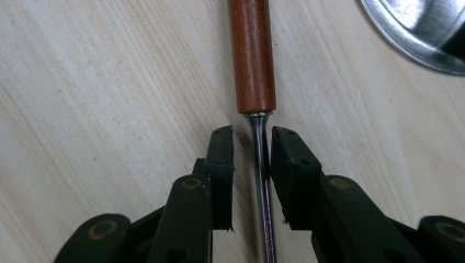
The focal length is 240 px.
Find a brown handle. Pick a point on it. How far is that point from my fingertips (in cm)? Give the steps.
Where the fingertips would meet: pixel (251, 145), depth ≈ 11.2 cm
Brown handle: pixel (249, 11), depth ≈ 8.2 cm
Forward = object depth − fingertip depth = 8.2 − 11.2 = -3.0 cm
Right of the fingertips ≈ -0.3 cm
Down from the fingertips ≈ -4.8 cm
Distance = √(forward² + right² + down²) = √((-3.0)² + (-0.3)² + (-4.8)²) = 5.7 cm
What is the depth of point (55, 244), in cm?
11.7
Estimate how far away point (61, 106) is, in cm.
11.1
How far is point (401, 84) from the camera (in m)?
0.124
